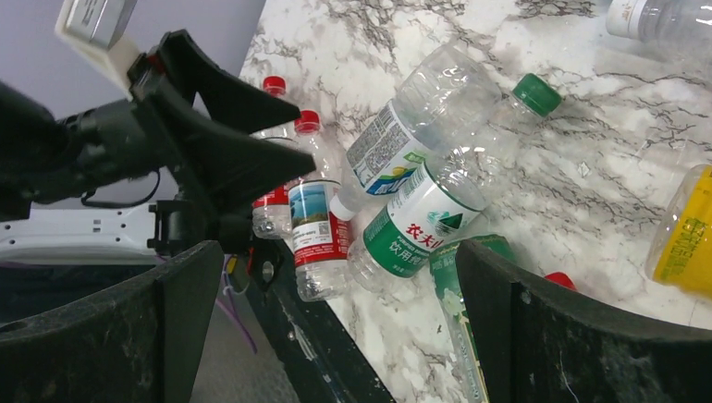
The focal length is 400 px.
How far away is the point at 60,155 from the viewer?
26.7 centimetres

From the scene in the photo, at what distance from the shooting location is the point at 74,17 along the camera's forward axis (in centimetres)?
21.9

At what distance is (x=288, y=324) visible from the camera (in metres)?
0.539

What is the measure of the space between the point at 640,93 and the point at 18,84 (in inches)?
31.29

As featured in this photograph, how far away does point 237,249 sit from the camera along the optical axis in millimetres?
598

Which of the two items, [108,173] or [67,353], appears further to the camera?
[108,173]

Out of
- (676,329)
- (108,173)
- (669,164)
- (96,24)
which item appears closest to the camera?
(676,329)

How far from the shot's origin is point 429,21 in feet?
1.357

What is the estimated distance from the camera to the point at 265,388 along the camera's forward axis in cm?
56.2

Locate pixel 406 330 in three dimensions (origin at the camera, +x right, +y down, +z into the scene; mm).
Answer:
(50, 127, 397)

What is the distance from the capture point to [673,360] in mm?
49

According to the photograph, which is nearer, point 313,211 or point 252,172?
point 252,172

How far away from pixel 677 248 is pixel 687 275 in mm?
15

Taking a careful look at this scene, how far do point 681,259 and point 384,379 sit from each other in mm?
296

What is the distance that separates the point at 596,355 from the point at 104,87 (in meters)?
0.793

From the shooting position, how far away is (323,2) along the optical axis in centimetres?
56.1

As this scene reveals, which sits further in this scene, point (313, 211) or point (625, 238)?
point (313, 211)

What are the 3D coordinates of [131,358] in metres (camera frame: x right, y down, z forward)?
(-0.050, 0.035, 0.088)

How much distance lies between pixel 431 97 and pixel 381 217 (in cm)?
13.2

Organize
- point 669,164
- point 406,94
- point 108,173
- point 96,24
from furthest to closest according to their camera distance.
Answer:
point 406,94, point 108,173, point 669,164, point 96,24

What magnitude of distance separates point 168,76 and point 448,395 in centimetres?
34.9

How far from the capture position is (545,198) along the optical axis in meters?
0.310

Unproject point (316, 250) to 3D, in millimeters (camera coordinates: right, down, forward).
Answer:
(-42, 51, 423)
